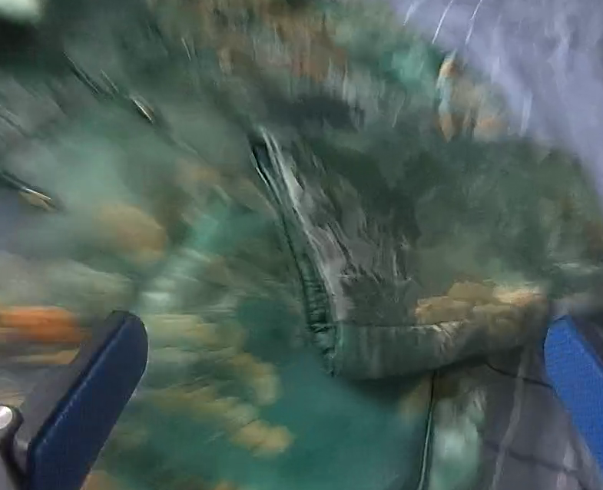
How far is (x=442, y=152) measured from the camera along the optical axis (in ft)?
0.974

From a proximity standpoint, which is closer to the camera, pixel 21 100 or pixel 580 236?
pixel 21 100

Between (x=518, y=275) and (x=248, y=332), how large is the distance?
15.7 centimetres

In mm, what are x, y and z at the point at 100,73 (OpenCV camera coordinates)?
(-136, -108, 277)

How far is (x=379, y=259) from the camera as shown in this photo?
0.231 metres

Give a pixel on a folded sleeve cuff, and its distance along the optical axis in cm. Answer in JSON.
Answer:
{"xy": [415, 328], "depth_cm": 21.3}

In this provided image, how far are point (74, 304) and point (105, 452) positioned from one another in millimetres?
63

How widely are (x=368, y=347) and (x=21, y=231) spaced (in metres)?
0.166

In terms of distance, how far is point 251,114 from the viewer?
29.9cm

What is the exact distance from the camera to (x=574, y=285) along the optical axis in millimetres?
254

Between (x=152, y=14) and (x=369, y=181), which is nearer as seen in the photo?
(x=369, y=181)

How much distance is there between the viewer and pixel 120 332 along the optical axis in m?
0.100

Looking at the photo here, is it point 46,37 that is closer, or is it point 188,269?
point 188,269

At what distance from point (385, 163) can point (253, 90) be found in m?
0.113

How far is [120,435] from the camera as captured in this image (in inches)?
6.13

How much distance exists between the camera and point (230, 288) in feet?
0.687

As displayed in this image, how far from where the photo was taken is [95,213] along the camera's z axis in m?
0.210

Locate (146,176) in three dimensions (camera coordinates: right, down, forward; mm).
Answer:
(-81, -34, 234)
